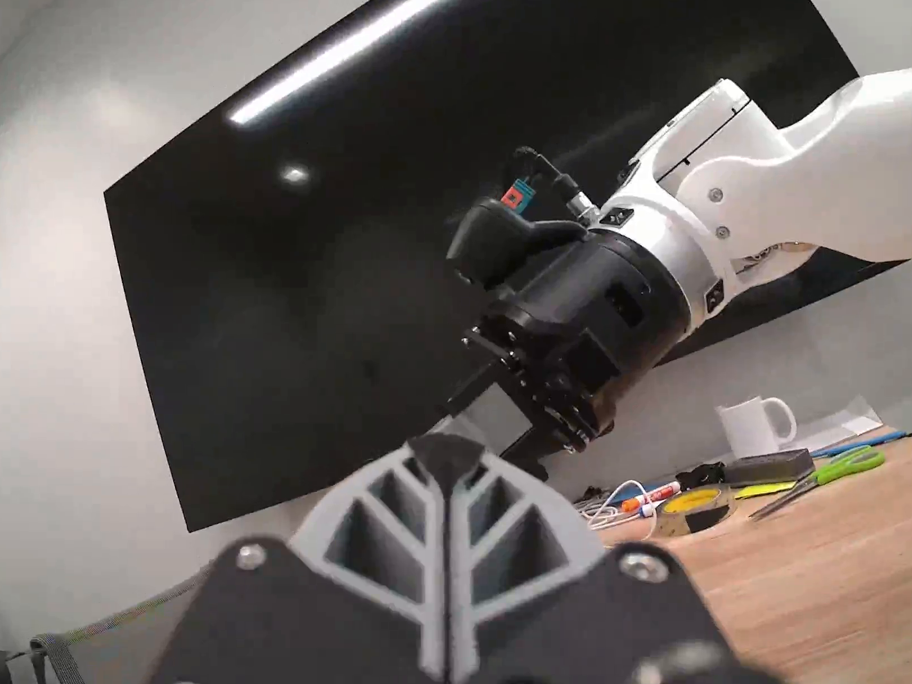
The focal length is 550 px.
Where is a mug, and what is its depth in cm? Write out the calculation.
Position in the image: (749, 431)
Edges: (725, 435), (794, 417)
Span in the image = √((794 - 725)² + (435 - 417)²) = 71 px
Physical span ≈ 11.9 cm
Depth = focal length × physical span / span in the image = 550 × 11.9 / 71 = 92.2 cm
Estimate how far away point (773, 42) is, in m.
0.868
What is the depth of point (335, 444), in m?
1.117
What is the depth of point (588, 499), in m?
1.033
